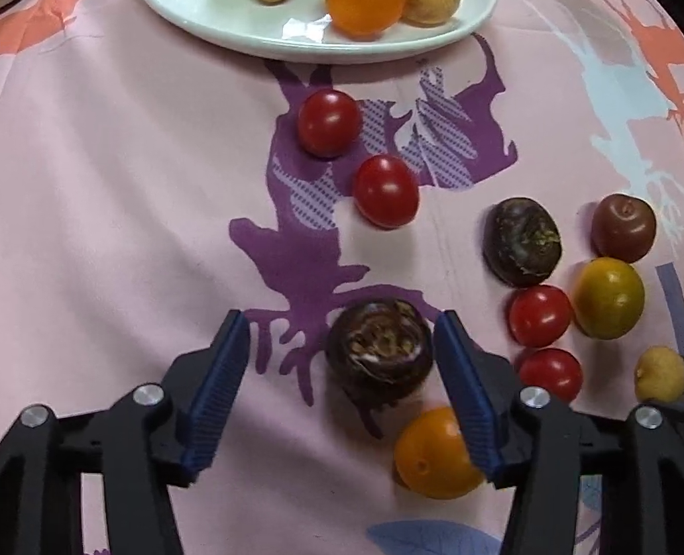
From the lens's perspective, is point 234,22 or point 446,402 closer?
point 446,402

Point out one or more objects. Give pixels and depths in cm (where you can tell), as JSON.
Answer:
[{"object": "greenish-yellow fruit", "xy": [608, 297], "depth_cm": 16.3}, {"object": "dark brown water chestnut", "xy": [380, 348]}, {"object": "dark red plum", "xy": [623, 228], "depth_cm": 17.7}, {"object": "orange-yellow fruit", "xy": [433, 452], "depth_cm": 13.6}]

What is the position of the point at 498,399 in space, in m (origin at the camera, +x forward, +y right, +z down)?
(0.083, 0.034, 0.028)

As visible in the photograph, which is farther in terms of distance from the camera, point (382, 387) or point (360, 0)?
point (360, 0)

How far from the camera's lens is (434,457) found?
135mm

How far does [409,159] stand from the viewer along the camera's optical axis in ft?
0.641

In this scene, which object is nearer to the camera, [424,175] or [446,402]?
[446,402]

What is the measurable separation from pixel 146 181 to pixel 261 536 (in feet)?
0.542

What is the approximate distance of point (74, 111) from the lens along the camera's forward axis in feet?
0.567

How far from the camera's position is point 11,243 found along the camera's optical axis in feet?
0.495

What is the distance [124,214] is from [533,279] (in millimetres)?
191

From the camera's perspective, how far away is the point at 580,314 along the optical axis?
0.177m

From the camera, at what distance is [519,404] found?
3.08 inches

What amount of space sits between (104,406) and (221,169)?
120 mm

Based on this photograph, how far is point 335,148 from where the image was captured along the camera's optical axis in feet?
0.585

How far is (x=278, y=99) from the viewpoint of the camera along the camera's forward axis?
0.642 feet

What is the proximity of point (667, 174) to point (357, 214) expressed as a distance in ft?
0.801

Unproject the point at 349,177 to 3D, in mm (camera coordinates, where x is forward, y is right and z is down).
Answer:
(190, 4, -47)
